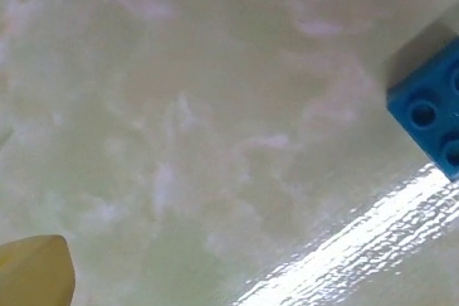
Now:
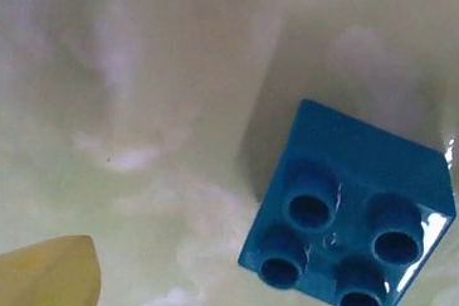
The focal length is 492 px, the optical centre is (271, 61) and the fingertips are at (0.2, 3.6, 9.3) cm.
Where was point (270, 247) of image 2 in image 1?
[422, 100]
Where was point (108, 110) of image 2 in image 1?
out of view
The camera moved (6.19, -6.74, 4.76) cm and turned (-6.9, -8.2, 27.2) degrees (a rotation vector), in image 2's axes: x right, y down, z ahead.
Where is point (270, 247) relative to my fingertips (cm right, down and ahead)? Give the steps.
Same point in image 1: (422, 100)
Lens distortion: small
With the camera's turn undone = (422, 100) rotated by (6.9, 8.2, -27.2) degrees = (489, -52)
Shift in y = -52 - 247 = -299 px
Pixels from centre = -52 - 61 = -113 px
Depth = (focal length × move down - pixels from centre × move ahead) / shift = (492 × (-6.74) - (-113) × 4.76) / (-299) = (-3316.08 - (-537.88)) / (-299) = -2778.2 / (-299) = 9.3 cm
Right of the camera = (x - centre x) × depth / focal length = (270 - 271) × 9.3 / 492 = 0.0 cm
Down from the camera = (y - centre y) × depth / focal length = (247 - 61) × 9.3 / 492 = 3.5 cm
From the fingertips = (right, down, depth) - fingertips = (0.0, 3.5, 9.3) - (0.2, 3.6, 9.3) = (-0.2, -0.1, 0.0) cm
Between the fingers? yes
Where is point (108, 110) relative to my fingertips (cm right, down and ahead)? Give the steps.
Same point in image 1: out of view, so can't triangulate
Depth ≈ 11.4 cm
Right of the camera = (x - centre x) × depth / focal length = (108 - 271) × 11.4 / 492 = -3.8 cm
Down from the camera = (y - centre y) × depth / focal length = (110 - 61) × 11.4 / 492 = 1.1 cm
From the fingertips = (right, down, depth) - fingertips = (-3.8, 1.1, 11.4) - (0.2, 3.6, 9.3) = (-4.0, -2.5, 2.1) cm
Between the fingers? no
